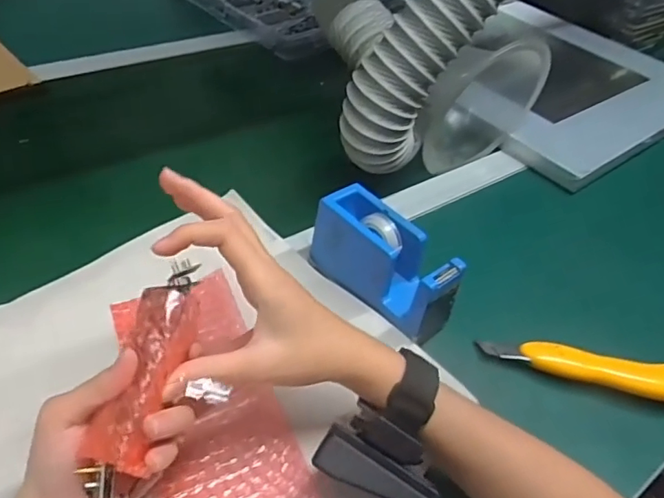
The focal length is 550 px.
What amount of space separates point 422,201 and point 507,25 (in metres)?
0.646

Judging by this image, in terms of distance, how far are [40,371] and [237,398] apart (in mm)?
146

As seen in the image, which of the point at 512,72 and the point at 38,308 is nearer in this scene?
the point at 38,308

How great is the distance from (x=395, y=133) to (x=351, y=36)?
133mm

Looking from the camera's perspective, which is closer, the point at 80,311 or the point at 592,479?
the point at 592,479

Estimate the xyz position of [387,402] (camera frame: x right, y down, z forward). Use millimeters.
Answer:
(33, 90, 329)

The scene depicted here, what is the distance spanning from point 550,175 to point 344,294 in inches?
13.15

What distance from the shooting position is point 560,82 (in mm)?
1050

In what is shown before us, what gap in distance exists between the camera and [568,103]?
106.6cm

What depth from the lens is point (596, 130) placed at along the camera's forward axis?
27.82 inches

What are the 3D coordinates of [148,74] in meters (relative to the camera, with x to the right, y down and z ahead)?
(-0.242, -0.231, 0.723)

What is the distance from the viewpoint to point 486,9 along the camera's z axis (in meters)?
0.448

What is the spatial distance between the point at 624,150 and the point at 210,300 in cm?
53.7

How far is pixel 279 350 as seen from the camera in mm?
315

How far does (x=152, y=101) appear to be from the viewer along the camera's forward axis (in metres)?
0.689

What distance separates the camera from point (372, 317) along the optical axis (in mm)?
468

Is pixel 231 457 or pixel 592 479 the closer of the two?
pixel 592 479

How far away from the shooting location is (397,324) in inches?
17.77

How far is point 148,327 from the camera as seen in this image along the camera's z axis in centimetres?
31.0

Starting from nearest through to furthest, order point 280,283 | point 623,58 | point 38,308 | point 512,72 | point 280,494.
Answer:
point 280,283, point 280,494, point 38,308, point 512,72, point 623,58

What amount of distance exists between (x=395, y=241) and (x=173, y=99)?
1.314 feet

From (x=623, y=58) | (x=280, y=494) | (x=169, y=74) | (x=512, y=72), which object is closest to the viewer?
(x=280, y=494)

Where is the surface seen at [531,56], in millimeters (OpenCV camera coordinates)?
(221, -213, 606)
